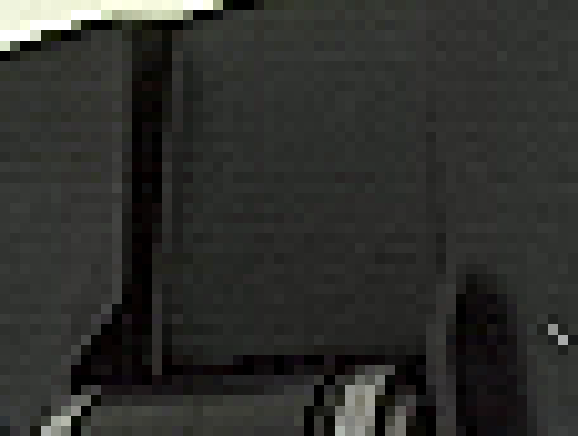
Depth reading at the spot at pixel (461, 400)? -> approximately 40.6 centimeters
Out of the spot at pixel (157, 288) and the spot at pixel (238, 430), which one is the farther away? -> the spot at pixel (157, 288)
How far from the camera would you say the spot at pixel (238, 65) is? -> approximately 58.3 centimeters
Find the distance between the spot at pixel (167, 319) and the camera. -> approximately 54.7 centimeters
Let me know the depth of the spot at pixel (147, 177). -> approximately 56.5 centimeters
How far into the scene is the spot at pixel (491, 380), counting from the camera? -> approximately 41.5 centimeters
